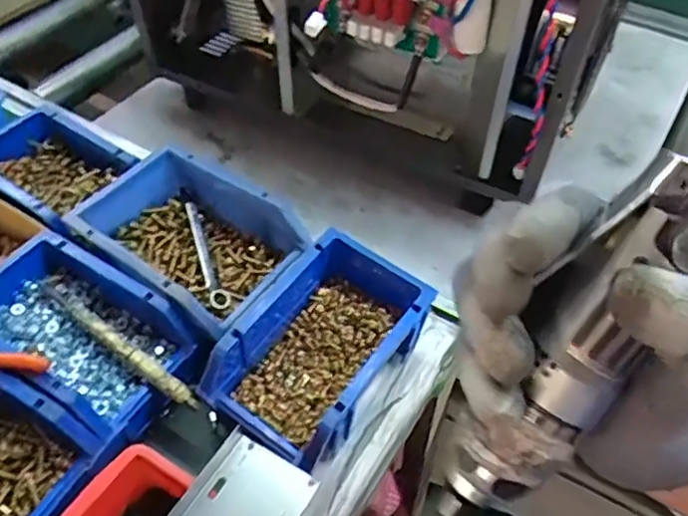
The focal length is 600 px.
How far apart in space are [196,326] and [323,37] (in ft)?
1.09

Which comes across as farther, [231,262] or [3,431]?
[231,262]

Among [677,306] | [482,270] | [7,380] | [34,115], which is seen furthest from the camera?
[34,115]

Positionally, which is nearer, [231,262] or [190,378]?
[190,378]

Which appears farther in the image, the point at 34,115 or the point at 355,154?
the point at 355,154

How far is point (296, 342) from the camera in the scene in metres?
0.48

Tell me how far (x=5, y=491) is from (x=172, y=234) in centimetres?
23.8

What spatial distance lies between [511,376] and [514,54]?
36.8 cm

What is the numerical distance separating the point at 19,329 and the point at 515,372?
16.00 inches

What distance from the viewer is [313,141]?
2.316ft

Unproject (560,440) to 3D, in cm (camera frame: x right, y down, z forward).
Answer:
(8.0, 6.8, 22.4)

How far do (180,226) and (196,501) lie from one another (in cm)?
26.1

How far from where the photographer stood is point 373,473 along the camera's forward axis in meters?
0.43

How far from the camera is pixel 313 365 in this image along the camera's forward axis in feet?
1.53

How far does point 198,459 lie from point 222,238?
0.20m

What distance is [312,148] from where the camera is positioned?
70.9 cm

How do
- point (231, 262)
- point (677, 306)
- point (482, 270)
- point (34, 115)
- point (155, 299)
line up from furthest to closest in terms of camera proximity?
1. point (34, 115)
2. point (231, 262)
3. point (155, 299)
4. point (482, 270)
5. point (677, 306)

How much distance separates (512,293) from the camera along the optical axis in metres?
0.21

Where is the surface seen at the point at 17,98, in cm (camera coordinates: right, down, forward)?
(-40.8, -20.0, 75.5)

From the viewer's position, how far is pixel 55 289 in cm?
49.0

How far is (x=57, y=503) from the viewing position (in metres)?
0.39

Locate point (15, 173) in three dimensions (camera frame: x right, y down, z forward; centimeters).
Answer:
(-31.7, -8.1, 58.3)

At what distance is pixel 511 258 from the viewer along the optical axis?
0.670 feet
